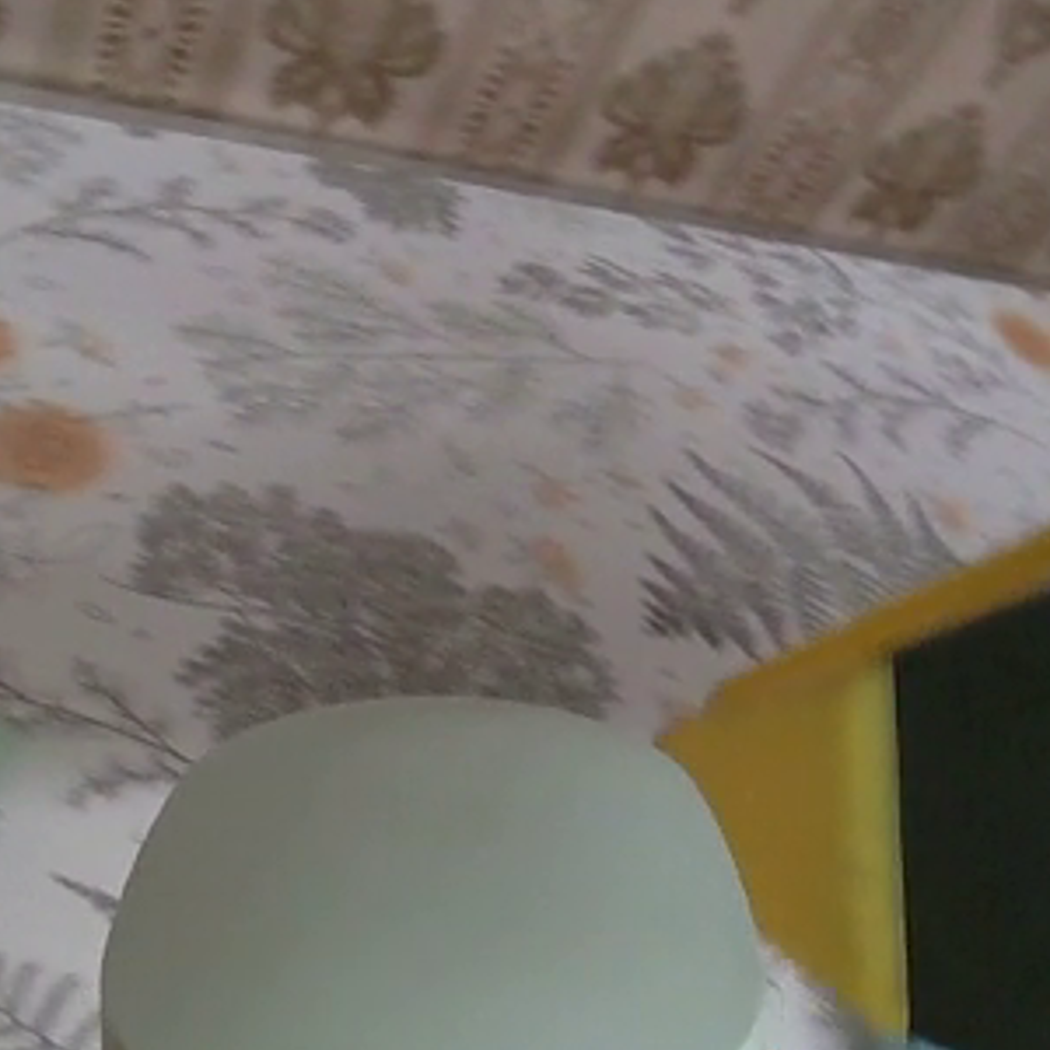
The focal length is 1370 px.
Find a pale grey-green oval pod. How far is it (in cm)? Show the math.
Pixel: (432, 974)
Opposite edges: (103, 1001), (761, 1001)
Apparent size = 761 - 103 = 658 px
Physical size ≈ 3.6 cm
Depth = focal length * physical size / apparent size = 1370 * 3.6 / 658 = 7.5 cm
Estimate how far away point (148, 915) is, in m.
0.08
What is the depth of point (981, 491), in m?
0.51
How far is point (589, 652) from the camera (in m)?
0.37
